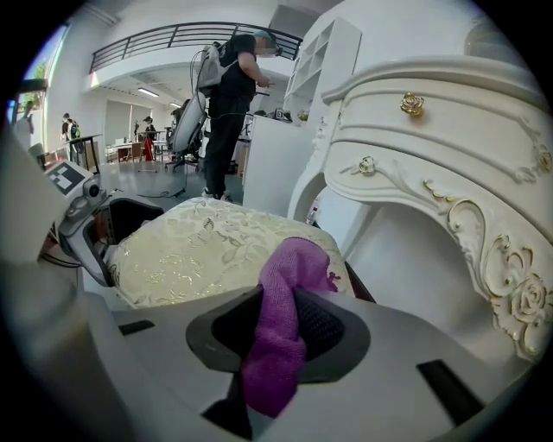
Judging from the image, how far is pixel [305, 230] from pixel [301, 169]? (Unit: mm) Tell me briefly.
Answer:
About 820 millimetres.
What's the distance from my viewpoint to pixel [210, 143]? (Unit: mm) Tell me briefly.
Answer:
The camera is 796 millimetres from pixel [210, 143].
Which object, pixel [305, 230] or pixel [270, 297], has more distance to the camera? Tell me briefly.
Answer:
My answer is pixel [305, 230].
What is the direct line distance between pixel [210, 143] and pixel [270, 297]? (Unit: mm) Tell me briefly.
Answer:
About 1062 millimetres.
Which of the two, pixel [339, 310] or pixel [212, 142], is further from the camera? Tell me briefly.
Answer:
Pixel [212, 142] is more distant.
In this photo, does pixel [244, 200] lie less than 2000 millimetres from the point the shot was taken from? Reply YES or NO.
Answer:
YES
Guess how far pixel [301, 169] is from the lens. (Unit: mm) Tell me briefly.
Answer:
It's roughly 940 millimetres from the lens.
